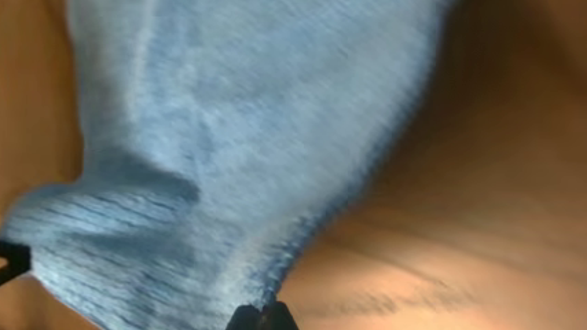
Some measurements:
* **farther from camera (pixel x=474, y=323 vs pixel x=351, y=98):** pixel x=351, y=98
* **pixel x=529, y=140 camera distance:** 15.0 centimeters
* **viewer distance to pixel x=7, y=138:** 44.4 centimeters
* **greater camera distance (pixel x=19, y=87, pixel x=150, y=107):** pixel x=19, y=87
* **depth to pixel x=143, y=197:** 26.4 centimeters
